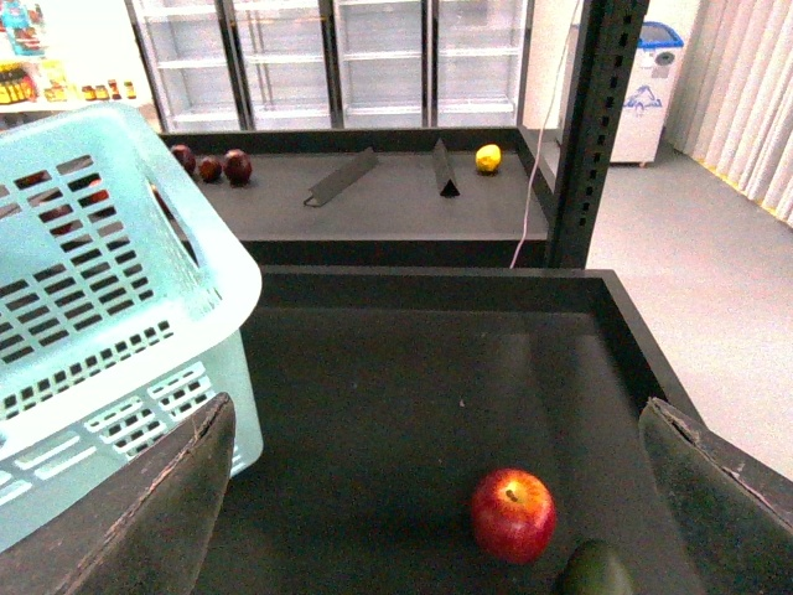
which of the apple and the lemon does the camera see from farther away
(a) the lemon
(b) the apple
(a) the lemon

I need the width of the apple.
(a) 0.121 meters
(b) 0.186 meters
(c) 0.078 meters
(c) 0.078 meters

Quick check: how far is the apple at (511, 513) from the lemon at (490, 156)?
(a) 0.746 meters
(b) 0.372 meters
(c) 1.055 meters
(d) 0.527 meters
(c) 1.055 meters

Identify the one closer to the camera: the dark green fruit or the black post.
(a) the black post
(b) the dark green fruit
(b) the dark green fruit

